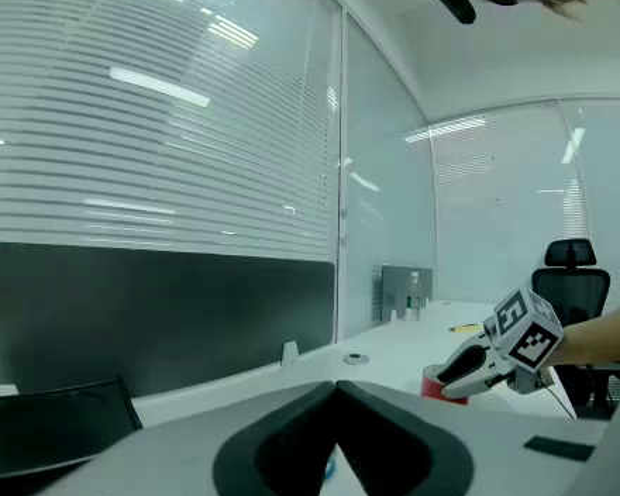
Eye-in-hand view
How far is point (216, 183) from where the picture was taken (mm)? Just the number. -> 421
Range to point (431, 109) (mm)? Just the number. -> 1570
Compared with point (443, 99), is point (526, 264) farther from the camera? Answer yes or no. -> no
Point (360, 303) — depth (mm)? Just the number. -> 733
